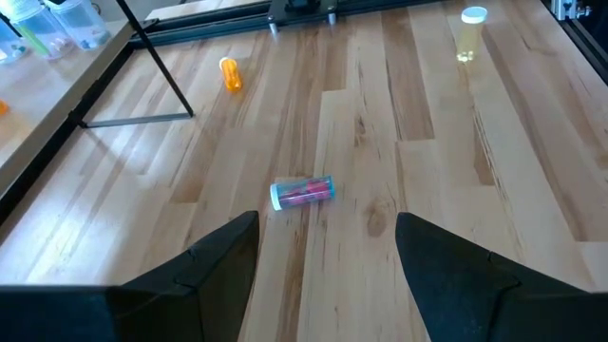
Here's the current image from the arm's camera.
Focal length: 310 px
If you nudge a selection box from the orange bottle @ (233, 82) to the yellowish bottle @ (473, 17) on this image using arrow keys, do you press left or right?
(A) right
(B) left
A

Scanning the image left to right, which of the orange bottle @ (233, 82) or the yellowish bottle @ (473, 17) would the arm reach last?
(A) the yellowish bottle
(B) the orange bottle
A

